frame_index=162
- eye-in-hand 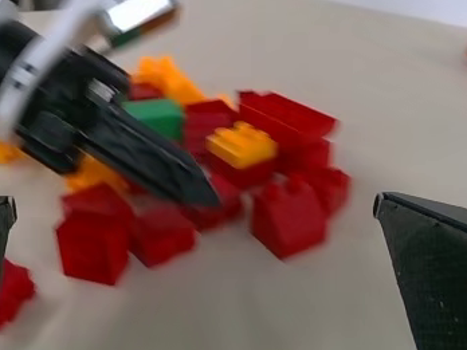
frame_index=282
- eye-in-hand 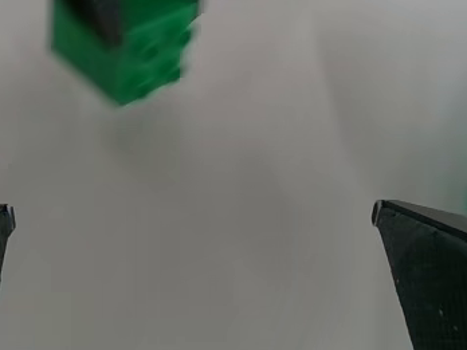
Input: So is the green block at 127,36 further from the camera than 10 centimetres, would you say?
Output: Yes.
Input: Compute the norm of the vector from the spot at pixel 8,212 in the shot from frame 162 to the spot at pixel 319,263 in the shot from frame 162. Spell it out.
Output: Twenty-one centimetres.
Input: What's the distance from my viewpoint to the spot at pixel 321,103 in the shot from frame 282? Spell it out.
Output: Twenty-three centimetres.
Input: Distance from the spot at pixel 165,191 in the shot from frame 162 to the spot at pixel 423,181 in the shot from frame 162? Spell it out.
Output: Eighteen centimetres.
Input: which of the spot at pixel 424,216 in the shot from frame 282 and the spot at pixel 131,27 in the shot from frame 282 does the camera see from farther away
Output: The spot at pixel 131,27 in the shot from frame 282.
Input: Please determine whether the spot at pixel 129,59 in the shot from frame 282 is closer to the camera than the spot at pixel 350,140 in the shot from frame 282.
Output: Yes.
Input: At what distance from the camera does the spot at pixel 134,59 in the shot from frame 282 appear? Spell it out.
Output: Seventeen centimetres.
